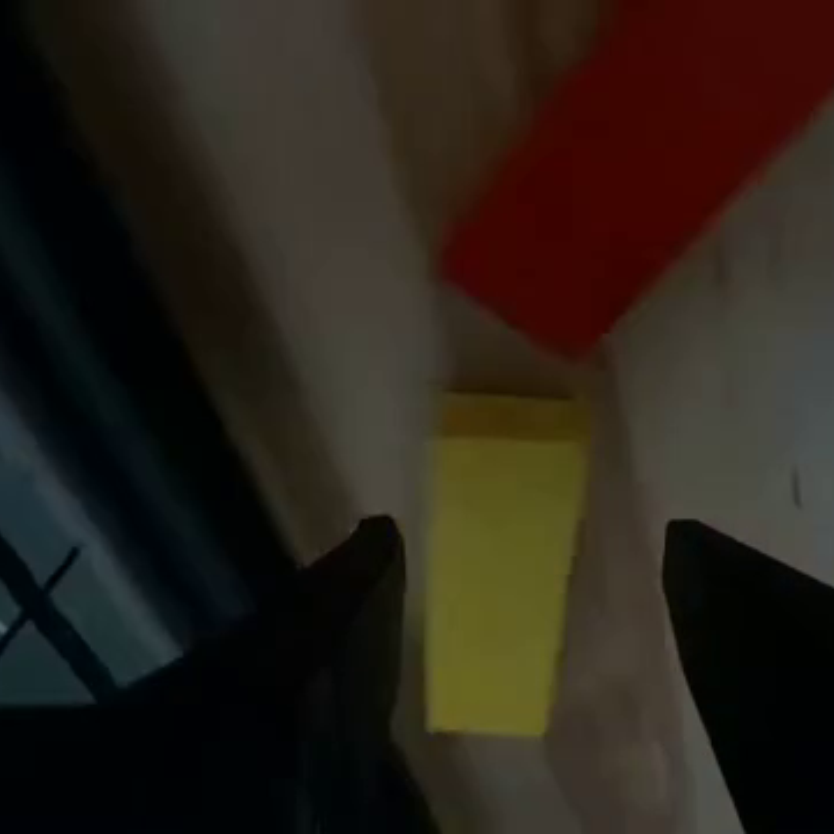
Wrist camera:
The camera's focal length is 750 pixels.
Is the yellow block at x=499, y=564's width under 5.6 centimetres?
Yes.
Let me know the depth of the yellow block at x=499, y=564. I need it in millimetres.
124 millimetres.
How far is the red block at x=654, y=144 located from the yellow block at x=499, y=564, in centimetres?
7.0 centimetres.
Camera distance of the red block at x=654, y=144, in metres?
0.086 metres.
